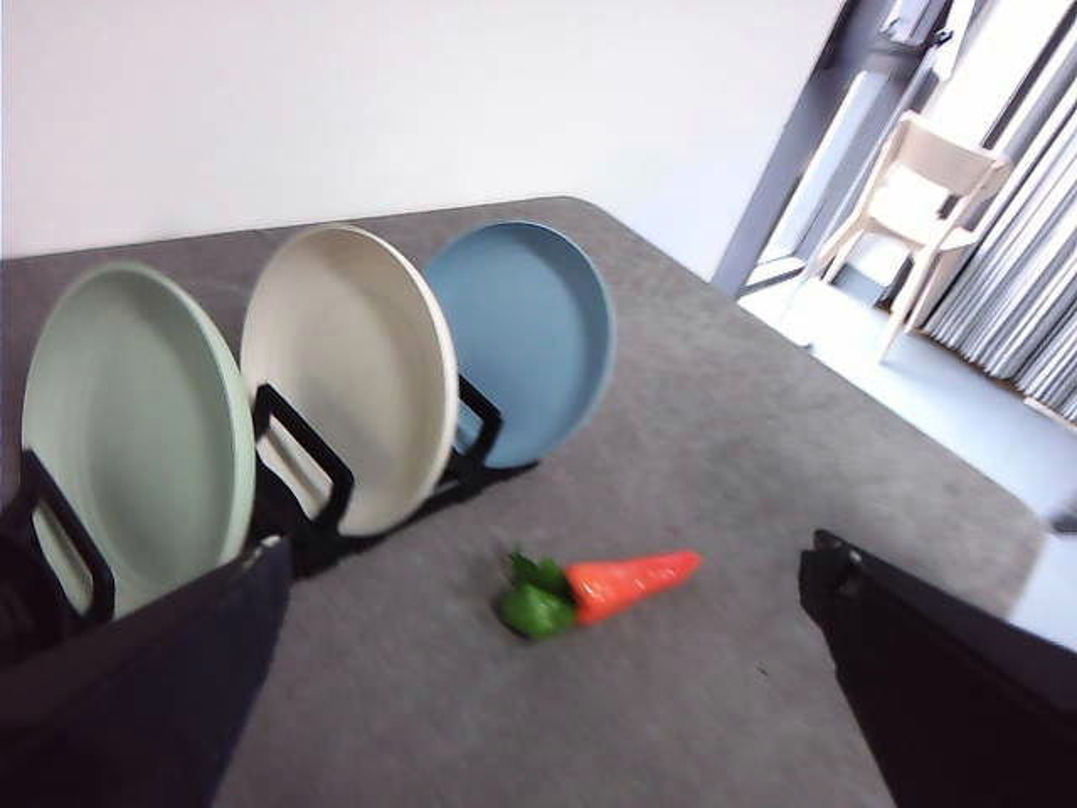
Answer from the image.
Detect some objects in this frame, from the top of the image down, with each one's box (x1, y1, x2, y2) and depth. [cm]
1. blue plate: [426, 222, 616, 468]; 62.1 cm
2. white plate: [241, 226, 458, 535]; 51.8 cm
3. green plate: [22, 263, 254, 616]; 44.2 cm
4. black dish rack: [0, 375, 537, 668]; 41.6 cm
5. red carrot: [564, 550, 702, 625]; 52.9 cm

